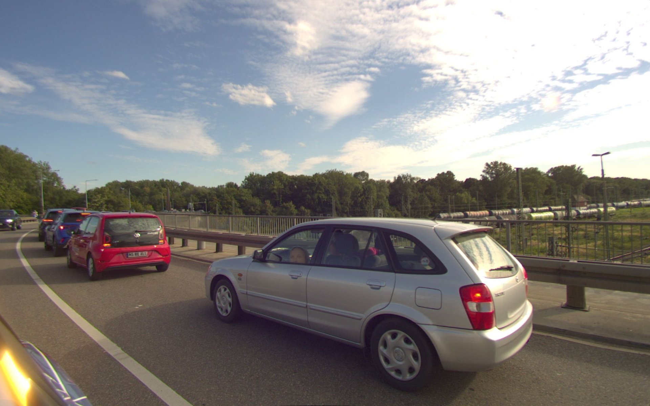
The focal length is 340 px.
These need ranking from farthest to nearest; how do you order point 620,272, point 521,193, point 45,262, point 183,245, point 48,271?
point 521,193, point 183,245, point 45,262, point 48,271, point 620,272

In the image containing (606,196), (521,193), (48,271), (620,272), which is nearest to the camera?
(620,272)

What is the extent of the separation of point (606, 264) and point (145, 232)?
27.4 ft

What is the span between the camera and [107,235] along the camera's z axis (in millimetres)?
7334

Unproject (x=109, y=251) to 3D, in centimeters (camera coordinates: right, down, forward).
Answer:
(-444, 103, 714)

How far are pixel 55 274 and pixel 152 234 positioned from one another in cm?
275

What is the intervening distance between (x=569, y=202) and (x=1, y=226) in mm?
50332

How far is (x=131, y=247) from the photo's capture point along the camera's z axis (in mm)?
7501

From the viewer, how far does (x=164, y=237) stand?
8.11 meters

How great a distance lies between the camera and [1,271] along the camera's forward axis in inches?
344

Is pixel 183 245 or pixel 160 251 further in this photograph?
pixel 183 245

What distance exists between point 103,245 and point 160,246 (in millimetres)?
1132

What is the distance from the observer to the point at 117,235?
730cm

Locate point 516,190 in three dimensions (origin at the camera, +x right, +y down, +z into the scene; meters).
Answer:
(31.76, -1.74, 54.59)

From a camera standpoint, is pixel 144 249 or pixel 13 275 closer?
pixel 144 249

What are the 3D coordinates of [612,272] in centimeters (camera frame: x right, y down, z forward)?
(356, 84, 412)

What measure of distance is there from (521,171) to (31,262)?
2375 inches

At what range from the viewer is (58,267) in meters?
9.30

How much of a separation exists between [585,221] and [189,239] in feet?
35.9

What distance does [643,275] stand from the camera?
3943mm

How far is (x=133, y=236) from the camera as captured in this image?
24.9 feet

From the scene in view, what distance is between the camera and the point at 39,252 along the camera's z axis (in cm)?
1297

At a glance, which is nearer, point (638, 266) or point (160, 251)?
point (638, 266)
